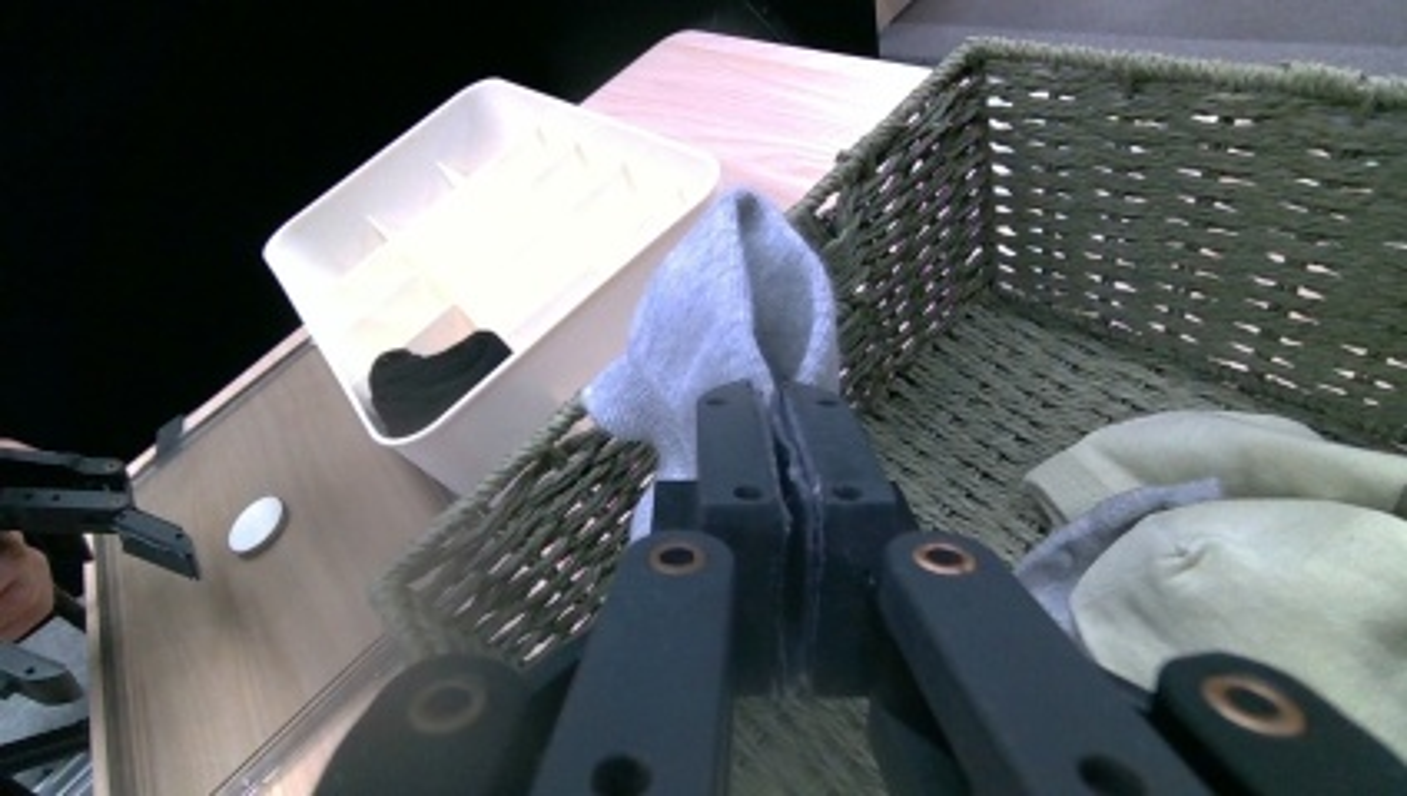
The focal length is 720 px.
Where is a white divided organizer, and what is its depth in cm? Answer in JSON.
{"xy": [482, 217], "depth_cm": 47.0}
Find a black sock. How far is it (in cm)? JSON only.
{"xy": [433, 373], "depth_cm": 30.9}
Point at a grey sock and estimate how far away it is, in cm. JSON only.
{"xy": [731, 316], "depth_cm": 13.6}
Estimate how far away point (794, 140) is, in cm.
46.1
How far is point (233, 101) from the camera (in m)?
1.088
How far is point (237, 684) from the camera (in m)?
0.346
